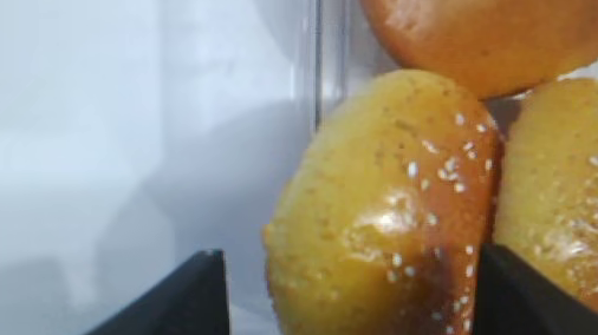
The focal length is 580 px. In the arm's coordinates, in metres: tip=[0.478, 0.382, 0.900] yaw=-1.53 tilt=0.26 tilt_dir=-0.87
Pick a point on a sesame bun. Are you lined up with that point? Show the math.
Sesame bun: pixel (381, 254)
Spot straight below the gripper: (351, 313)
Error right in the image: about 0.006 m
Error up in the image: about 0.013 m
Image right, in the arm's axes = (cos(yaw), sin(yaw)) = (cos(-1.53), sin(-1.53)) = (0.041, -0.999)
Image up, in the arm's axes = (-sin(yaw), cos(yaw)) = (0.999, 0.041)
Move = error right * image right + error up * image up = 0.006 * (0.041, -0.999) + 0.013 * (0.999, 0.041) = (0.013, -0.005) m
New position = tip + move = (0.478, 0.382) + (0.013, -0.005) = (0.491, 0.377) m
Distance to move = sqrt(0.013^2 + (-0.005)^2) = 0.014 m
Lined up (within 0.02 m)? 0.014 < 0.02, so yes
